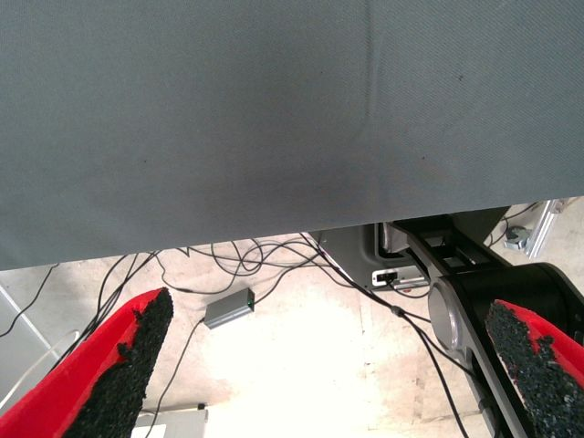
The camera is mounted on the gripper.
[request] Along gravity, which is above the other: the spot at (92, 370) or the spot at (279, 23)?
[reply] spot at (92, 370)
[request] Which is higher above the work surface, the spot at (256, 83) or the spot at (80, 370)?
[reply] spot at (80, 370)
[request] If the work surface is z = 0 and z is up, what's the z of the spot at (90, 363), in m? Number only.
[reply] 0.143
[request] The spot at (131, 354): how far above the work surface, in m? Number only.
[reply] 0.137
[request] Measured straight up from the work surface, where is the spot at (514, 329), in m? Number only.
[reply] 0.132
